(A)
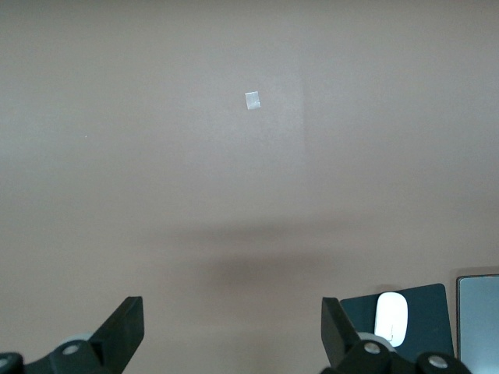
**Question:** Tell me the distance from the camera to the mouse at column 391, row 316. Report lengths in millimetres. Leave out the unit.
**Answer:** 562

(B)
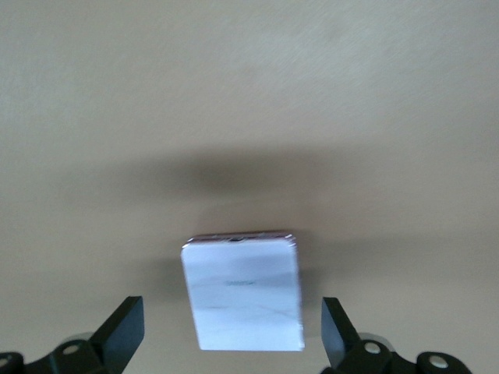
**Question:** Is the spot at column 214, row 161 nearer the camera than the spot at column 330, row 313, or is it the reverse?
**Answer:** spot at column 330, row 313

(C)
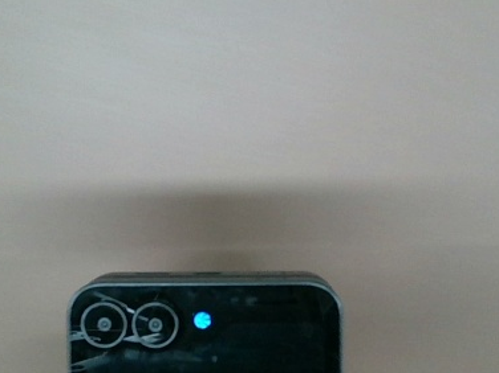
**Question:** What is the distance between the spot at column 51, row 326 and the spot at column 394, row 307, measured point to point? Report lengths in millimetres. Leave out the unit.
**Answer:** 158

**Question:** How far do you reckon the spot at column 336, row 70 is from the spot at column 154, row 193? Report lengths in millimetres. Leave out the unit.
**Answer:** 94

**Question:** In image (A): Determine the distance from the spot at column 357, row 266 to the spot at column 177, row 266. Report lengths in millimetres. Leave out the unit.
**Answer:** 350

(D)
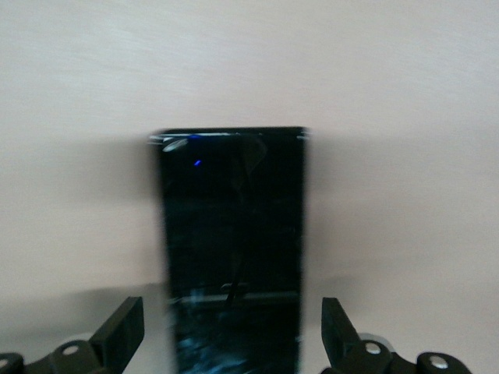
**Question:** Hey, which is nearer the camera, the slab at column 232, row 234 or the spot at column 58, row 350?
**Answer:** spot at column 58, row 350

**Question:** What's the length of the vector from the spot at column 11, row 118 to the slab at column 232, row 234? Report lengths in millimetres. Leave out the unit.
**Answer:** 107

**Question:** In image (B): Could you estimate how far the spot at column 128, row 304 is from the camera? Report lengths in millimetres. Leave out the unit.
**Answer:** 140

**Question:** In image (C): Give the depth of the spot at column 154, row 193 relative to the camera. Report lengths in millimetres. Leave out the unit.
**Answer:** 222

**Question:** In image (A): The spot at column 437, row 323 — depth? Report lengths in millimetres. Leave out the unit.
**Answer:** 575

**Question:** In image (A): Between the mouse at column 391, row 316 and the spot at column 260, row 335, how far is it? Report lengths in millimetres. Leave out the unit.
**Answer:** 257

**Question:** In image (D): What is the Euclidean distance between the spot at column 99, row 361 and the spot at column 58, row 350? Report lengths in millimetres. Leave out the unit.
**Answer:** 15

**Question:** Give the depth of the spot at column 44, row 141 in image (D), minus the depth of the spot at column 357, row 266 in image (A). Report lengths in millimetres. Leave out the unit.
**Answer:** -451

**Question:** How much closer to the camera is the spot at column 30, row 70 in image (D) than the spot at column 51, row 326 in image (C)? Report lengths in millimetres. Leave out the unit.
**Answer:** 105

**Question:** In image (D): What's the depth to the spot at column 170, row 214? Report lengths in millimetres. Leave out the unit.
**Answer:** 139

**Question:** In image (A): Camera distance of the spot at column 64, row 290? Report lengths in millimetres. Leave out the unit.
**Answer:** 618

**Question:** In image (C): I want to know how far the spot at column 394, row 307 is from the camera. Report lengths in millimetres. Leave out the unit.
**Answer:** 238

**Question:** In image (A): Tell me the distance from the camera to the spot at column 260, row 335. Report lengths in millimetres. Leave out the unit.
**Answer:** 610

